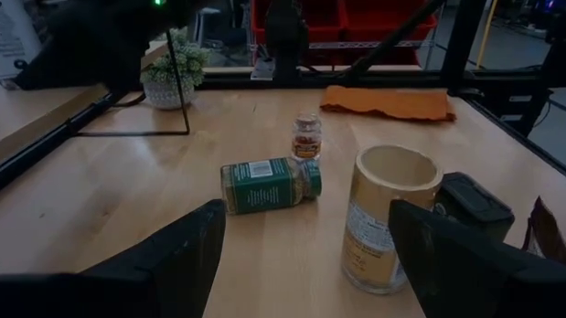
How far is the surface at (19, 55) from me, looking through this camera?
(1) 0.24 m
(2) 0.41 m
1

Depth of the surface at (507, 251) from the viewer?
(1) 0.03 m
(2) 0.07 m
2

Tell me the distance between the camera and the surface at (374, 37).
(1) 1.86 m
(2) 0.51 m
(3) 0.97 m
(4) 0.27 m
1

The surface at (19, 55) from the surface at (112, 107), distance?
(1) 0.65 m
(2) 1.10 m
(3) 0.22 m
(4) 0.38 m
4

